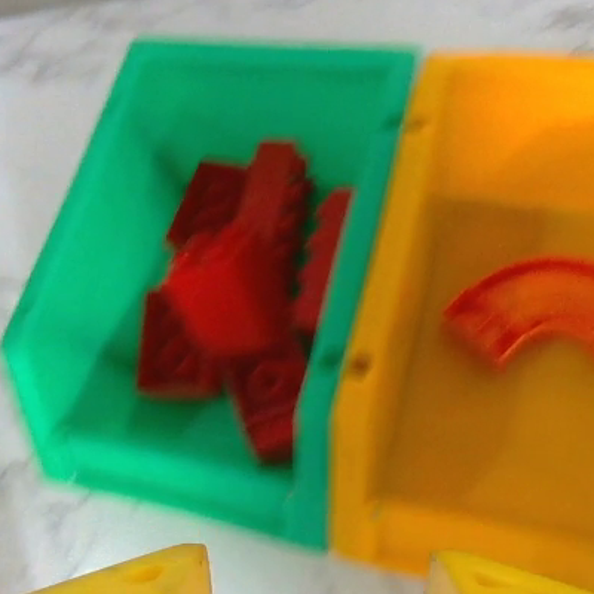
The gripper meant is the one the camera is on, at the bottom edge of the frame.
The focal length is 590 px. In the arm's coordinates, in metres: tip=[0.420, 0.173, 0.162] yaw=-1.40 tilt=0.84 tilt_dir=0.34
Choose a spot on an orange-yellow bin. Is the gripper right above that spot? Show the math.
Orange-yellow bin: at (539, 474)
Where the gripper would land: (392, 587)
Error right in the image ~ 0.059 m
Error up in the image ~ 0.041 m
Image right, in the arm's axes = (cos(yaw), sin(yaw)) = (cos(-1.40), sin(-1.40)) = (0.170, -0.985)
Image up, in the arm's axes = (-sin(yaw), cos(yaw)) = (0.985, 0.170)
Move = error right * image right + error up * image up = 0.059 * (0.170, -0.985) + 0.041 * (0.985, 0.170) = (0.050, -0.051) m
Target = tip + move = (0.420, 0.173) + (0.050, -0.051) = (0.470, 0.122) m
Length of the move = sqrt(0.050**2 + (-0.051)**2) = 0.071 m
Lined up (within 0.02 m)? 0.071 >= 0.02, so no
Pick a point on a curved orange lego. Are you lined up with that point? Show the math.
Curved orange lego: at (559, 306)
Where the gripper would land: (392, 587)
Error right in the image ~ 0.073 m
Error up in the image ~ 0.105 m
Image right, in the arm's axes = (cos(yaw), sin(yaw)) = (cos(-1.40), sin(-1.40)) = (0.170, -0.985)
Image up, in the arm's axes = (-sin(yaw), cos(yaw)) = (0.985, 0.170)
Move = error right * image right + error up * image up = 0.073 * (0.170, -0.985) + 0.105 * (0.985, 0.170) = (0.116, -0.054) m
Target = tip + move = (0.420, 0.173) + (0.116, -0.054) = (0.536, 0.119) m
Length of the move = sqrt(0.116**2 + (-0.054)**2) = 0.128 m
Lined up (within 0.02 m)? 0.128 >= 0.02, so no
